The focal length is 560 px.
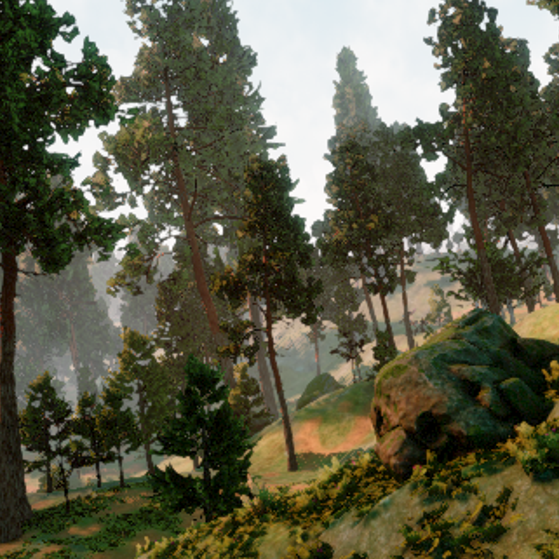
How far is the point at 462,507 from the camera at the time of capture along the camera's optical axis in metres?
7.65

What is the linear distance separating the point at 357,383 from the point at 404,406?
47.3m

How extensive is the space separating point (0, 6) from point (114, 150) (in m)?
31.8

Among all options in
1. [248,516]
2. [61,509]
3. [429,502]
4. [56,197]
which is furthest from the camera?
[61,509]

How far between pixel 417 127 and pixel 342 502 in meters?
50.5

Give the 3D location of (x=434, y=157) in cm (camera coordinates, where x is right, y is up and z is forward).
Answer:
(1664, 1295, 5728)

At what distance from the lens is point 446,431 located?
9.60 metres

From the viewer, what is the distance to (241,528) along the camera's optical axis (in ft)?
36.4

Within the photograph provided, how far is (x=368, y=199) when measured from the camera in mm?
55741

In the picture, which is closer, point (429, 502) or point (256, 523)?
point (429, 502)

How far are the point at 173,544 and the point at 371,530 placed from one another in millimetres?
5227

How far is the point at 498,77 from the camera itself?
52.0m

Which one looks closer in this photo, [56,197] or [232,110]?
[56,197]

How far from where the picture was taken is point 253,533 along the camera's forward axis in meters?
10.7

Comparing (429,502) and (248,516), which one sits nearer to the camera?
(429,502)

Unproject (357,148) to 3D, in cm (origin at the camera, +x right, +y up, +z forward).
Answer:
(822, 1332, 5565)

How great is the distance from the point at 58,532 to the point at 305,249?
24509 mm

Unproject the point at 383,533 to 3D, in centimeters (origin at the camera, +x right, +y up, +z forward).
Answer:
(159, -376, 826)

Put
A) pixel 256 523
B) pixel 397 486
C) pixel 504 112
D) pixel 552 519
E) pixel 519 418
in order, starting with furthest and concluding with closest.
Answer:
pixel 504 112 → pixel 256 523 → pixel 519 418 → pixel 397 486 → pixel 552 519

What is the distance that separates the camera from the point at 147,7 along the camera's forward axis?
229ft

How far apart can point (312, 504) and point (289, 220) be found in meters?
33.8

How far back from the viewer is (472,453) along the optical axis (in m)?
8.72

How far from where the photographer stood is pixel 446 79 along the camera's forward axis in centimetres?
5657
